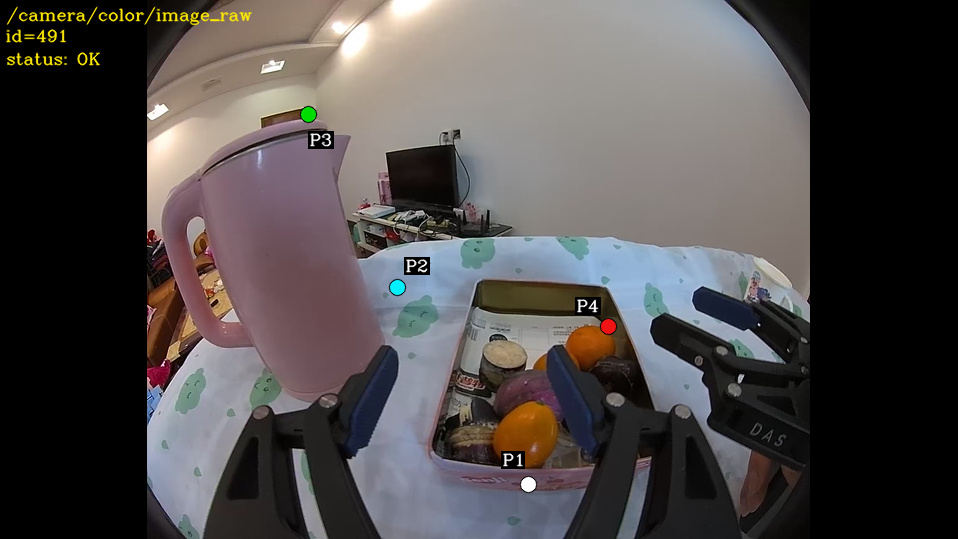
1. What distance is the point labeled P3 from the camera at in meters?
2.758 m
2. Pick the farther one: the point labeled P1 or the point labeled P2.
the point labeled P2
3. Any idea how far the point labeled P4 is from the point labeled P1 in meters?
0.183 m
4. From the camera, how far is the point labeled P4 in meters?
0.239 m
